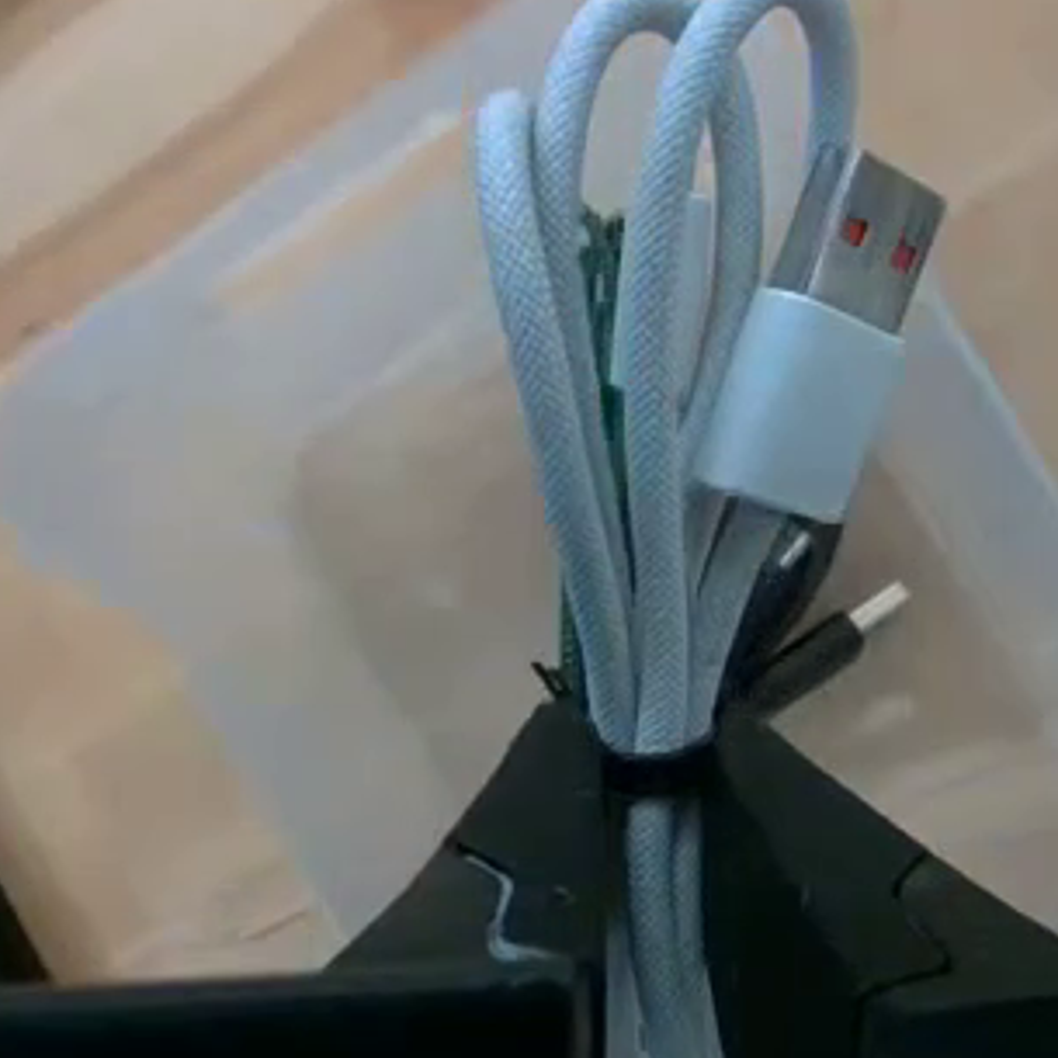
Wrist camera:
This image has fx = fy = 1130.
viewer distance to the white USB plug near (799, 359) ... 0.10 m
